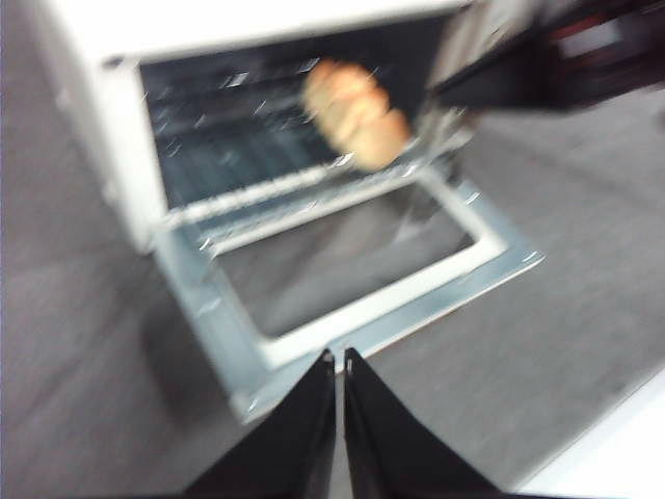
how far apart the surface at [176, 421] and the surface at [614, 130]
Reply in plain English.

Best guess: 63.9 cm.

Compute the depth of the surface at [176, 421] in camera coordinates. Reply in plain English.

Around 32.4 cm.

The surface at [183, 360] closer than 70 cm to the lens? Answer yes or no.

yes

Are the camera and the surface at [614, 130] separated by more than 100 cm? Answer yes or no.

no

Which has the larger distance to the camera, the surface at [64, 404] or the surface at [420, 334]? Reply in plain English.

The more distant is the surface at [420, 334].

